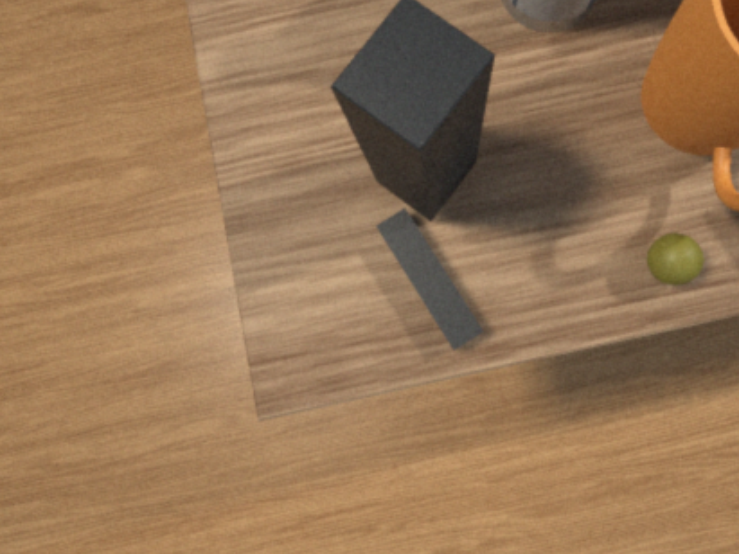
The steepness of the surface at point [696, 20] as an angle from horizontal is 89 deg.
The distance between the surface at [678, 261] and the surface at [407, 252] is 164 mm.
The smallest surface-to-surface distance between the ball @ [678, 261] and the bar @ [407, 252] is 111 mm.
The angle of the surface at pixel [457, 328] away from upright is 90 deg.
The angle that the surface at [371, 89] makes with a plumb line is 90 deg.
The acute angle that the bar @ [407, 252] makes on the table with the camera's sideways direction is 58 deg.
